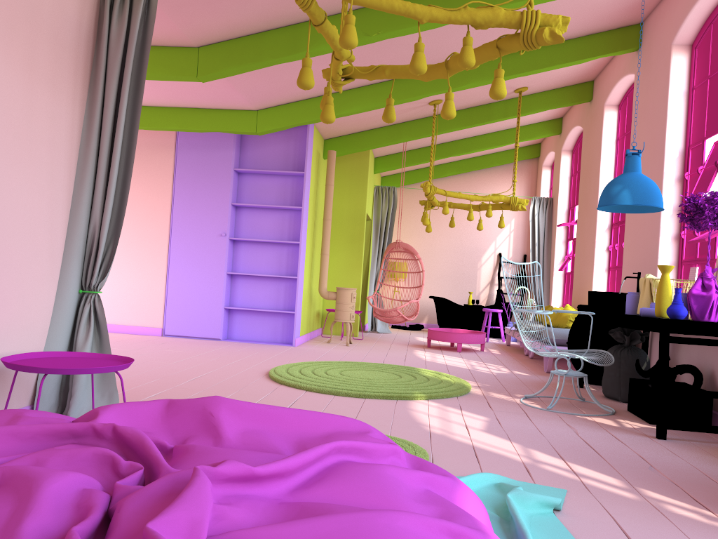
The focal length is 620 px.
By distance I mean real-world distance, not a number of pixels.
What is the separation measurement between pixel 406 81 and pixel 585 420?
14.8ft

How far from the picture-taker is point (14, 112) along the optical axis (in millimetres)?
3206

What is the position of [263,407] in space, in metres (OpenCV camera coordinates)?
(-0.33, 0.45, 2.14)

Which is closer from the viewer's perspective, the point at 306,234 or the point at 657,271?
the point at 657,271

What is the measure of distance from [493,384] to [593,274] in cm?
326

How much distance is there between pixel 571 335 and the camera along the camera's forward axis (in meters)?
6.75

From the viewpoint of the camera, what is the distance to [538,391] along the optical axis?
5399mm

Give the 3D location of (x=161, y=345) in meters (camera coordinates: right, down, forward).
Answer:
(-2.38, 0.83, 7.48)

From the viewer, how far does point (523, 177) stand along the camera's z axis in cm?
1342

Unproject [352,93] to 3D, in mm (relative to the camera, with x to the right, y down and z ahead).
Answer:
(-80, -2203, 7491)

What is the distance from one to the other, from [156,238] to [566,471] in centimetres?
672

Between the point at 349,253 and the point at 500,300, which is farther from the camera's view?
the point at 500,300

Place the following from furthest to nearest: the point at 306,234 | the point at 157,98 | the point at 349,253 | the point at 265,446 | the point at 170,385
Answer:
the point at 349,253 > the point at 306,234 > the point at 157,98 > the point at 170,385 > the point at 265,446

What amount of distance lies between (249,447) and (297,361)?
4.87 metres

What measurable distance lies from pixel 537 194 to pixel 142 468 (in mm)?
12609

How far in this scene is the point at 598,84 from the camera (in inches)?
351

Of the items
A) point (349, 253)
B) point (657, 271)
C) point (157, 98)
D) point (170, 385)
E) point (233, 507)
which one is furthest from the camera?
point (349, 253)

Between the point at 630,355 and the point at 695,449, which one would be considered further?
the point at 630,355

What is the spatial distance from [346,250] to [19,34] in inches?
295

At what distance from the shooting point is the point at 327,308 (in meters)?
10.5

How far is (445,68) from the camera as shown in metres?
4.07

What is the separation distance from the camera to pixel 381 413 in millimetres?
4430

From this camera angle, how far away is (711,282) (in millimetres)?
4391
